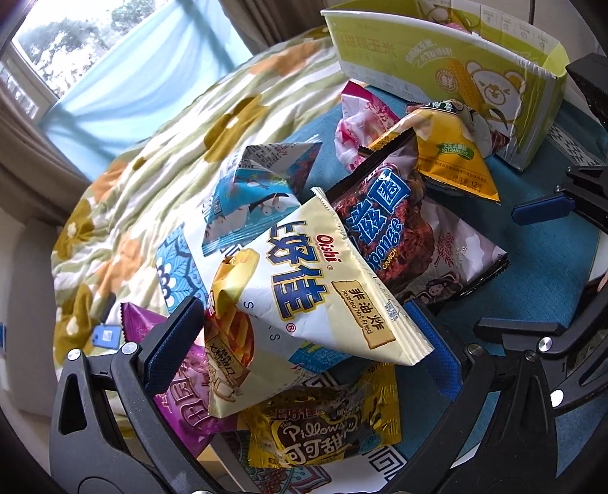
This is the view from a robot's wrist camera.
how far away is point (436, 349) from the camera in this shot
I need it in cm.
7.0

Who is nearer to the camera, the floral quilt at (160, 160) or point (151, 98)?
floral quilt at (160, 160)

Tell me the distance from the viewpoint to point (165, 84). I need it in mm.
918

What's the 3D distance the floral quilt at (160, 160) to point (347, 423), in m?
0.862

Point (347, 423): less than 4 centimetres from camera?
No

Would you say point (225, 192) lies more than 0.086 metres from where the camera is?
Yes

